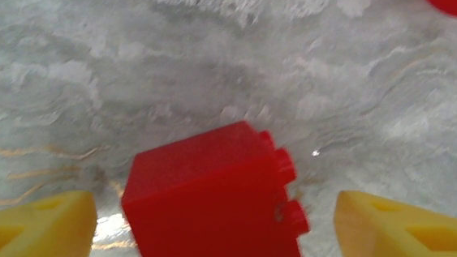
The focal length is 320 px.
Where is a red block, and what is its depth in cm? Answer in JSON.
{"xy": [212, 216], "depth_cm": 7.5}
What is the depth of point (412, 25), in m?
0.107
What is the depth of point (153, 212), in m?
0.074
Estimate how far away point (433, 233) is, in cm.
6.9
